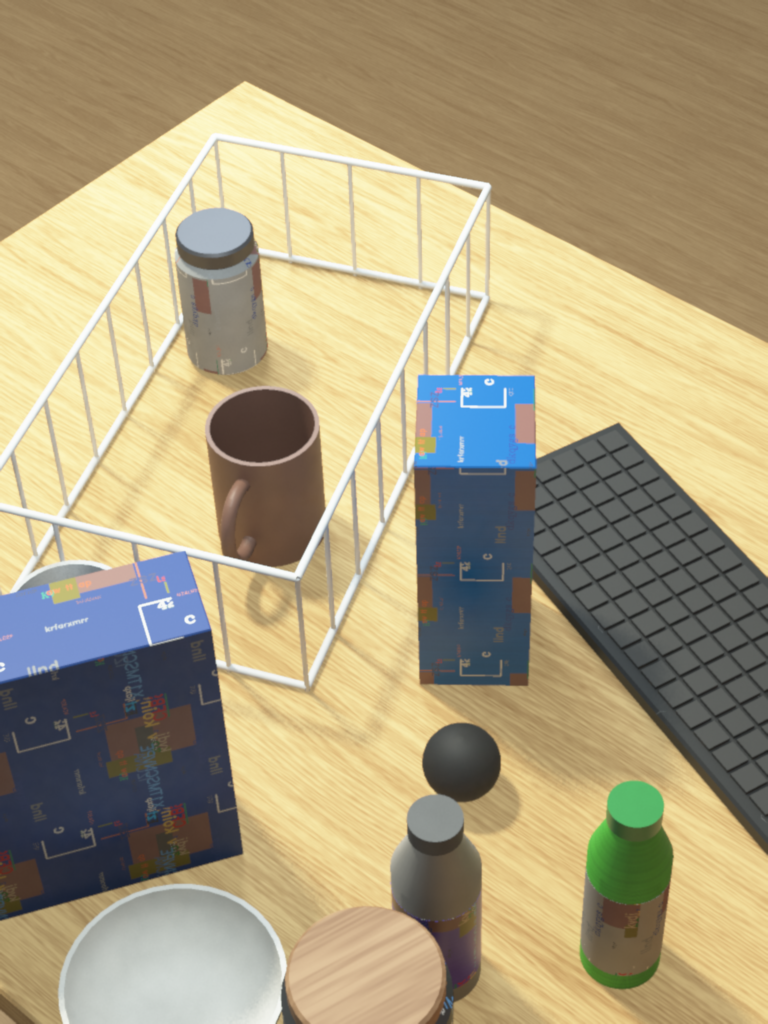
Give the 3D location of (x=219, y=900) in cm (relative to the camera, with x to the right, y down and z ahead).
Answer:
(-9.4, 22.3, 115.2)

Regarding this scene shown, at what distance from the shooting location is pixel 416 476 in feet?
3.821

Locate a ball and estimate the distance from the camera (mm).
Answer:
(461, 762), 1208 mm

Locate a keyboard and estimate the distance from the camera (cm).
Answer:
(662, 607), 132.3 cm

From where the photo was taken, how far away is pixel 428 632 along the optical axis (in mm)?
1266

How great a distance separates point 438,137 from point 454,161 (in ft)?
0.218

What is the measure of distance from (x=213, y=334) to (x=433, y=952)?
59.9 centimetres

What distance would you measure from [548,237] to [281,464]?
411mm

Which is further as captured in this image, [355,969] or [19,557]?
[19,557]

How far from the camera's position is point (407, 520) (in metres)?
1.406

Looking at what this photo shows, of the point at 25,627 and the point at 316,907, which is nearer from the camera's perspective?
the point at 25,627

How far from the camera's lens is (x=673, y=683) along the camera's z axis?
1.279 metres

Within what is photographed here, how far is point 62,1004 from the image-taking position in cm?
110.3

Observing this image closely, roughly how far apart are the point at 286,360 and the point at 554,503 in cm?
25.6

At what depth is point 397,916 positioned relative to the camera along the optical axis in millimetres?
1033

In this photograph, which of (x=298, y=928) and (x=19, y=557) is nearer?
(x=298, y=928)

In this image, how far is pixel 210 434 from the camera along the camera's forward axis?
134.1cm

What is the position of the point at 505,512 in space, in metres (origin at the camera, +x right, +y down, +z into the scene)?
(0.072, 0.000, 1.183)

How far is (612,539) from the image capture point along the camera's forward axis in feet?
4.480
